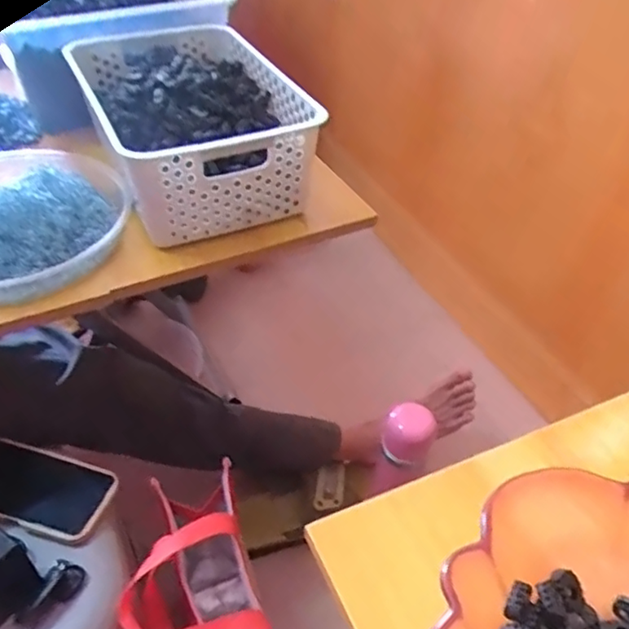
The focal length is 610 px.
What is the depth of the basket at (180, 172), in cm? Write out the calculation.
Opposite edges: (89, 113), (328, 113)
True size ≈ 27.0 cm
Size in the image = 328 - 89 = 239 px
Distance from the camera = focal length × true size / size in the image = 610 × 27.0 / 239 = 68.9 cm
